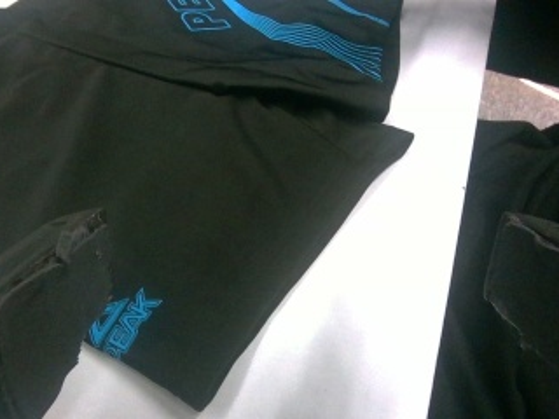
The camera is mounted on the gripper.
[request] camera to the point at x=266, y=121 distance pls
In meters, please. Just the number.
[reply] 0.247
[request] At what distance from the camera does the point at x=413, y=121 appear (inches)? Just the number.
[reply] 10.8
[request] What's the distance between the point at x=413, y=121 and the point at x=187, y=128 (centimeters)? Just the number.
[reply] 15.7
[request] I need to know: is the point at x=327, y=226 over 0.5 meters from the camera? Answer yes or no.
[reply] no
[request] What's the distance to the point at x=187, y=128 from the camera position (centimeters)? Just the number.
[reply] 23.7
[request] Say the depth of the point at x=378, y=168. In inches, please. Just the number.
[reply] 9.4
